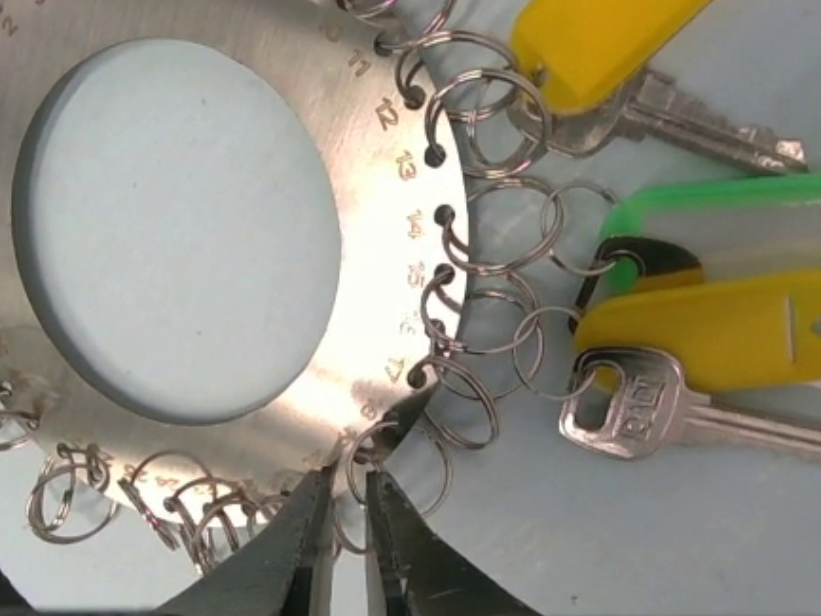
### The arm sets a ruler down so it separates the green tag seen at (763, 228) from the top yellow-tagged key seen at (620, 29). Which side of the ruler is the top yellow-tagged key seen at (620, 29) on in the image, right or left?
left

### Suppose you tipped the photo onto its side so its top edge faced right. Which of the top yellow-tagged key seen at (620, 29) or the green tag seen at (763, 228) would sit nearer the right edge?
the top yellow-tagged key

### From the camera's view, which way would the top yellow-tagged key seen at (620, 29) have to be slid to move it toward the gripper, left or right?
left

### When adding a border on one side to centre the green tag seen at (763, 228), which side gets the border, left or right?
right

